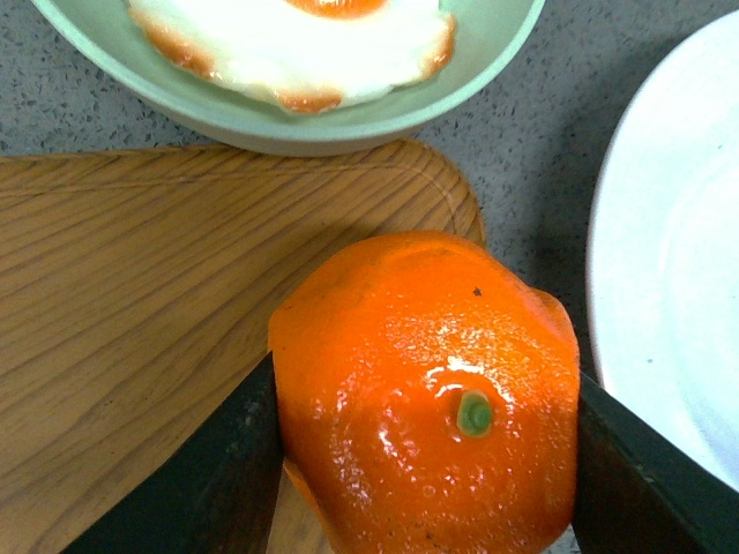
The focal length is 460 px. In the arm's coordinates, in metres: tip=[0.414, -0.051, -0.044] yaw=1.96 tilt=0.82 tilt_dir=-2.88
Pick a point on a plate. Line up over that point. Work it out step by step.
Plate: pixel (663, 241)
Going straight down, the gripper lands at: (415, 367)
Gap right in the picture ≈ 0.089 m
Gap up in the picture ≈ 0.046 m
Picture right, in the arm's axes = (cos(yaw), sin(yaw)) = (cos(1.96), sin(1.96)) = (-0.379, 0.925)
Picture up, in the arm's axes = (-sin(yaw), cos(yaw)) = (-0.925, -0.379)
Move = gap right × picture right + gap up × picture up = 0.089 × (-0.379, 0.925) + 0.046 × (-0.925, -0.379) = (-0.076, 0.065) m
New position = tip + move = (0.414, -0.051) + (-0.076, 0.065) = (0.338, 0.014) m
Length of the move = √((-0.076)² + 0.065²) = 0.100 m
Lined up already (within 0.02 m)? 0.100 ≥ 0.02, so no
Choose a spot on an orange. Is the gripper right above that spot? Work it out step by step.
Orange: pixel (427, 374)
Going straight down, the gripper lands at: (415, 367)
Gap right in the picture ≈ -0.005 m (measured parallel to the ground, though from here the point appears right of the landing spot)
Gap up in the picture ≈ -0.003 m
Picture right, in the arm's axes = (cos(yaw), sin(yaw)) = (cos(1.96), sin(1.96)) = (-0.379, 0.925)
Picture up, in the arm's axes = (-sin(yaw), cos(yaw)) = (-0.925, -0.379)
Move = gap right × picture right + gap up × picture up = -0.005 × (-0.379, 0.925) + (-0.003) × (-0.925, -0.379) = (0.005, -0.003) m
New position = tip + move = (0.414, -0.051) + (0.005, -0.003) = (0.419, -0.054) m
Length of the move = √(0.005² + (-0.003)²) = 0.006 m
Lined up (within 0.02 m)? 0.006 < 0.02, so yes
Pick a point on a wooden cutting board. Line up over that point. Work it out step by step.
Wooden cutting board: pixel (150, 262)
Going straight down, the gripper lands at: (415, 367)
Gap right in the picture ≈ -0.068 m
Gap up in the picture ≈ 0.030 m
Picture right, in the arm's axes = (cos(yaw), sin(yaw)) = (cos(1.96), sin(1.96)) = (-0.379, 0.925)
Picture up, in the arm's axes = (-sin(yaw), cos(yaw)) = (-0.925, -0.379)
Move = gap right × picture right + gap up × picture up = -0.068 × (-0.379, 0.925) + 0.030 × (-0.925, -0.379) = (-0.002, -0.074) m
New position = tip + move = (0.414, -0.051) + (-0.002, -0.074) = (0.412, -0.125) m
Length of the move = √((-0.002)² + (-0.074)²) = 0.074 m
Lined up already (within 0.02 m)? 0.074 ≥ 0.02, so no
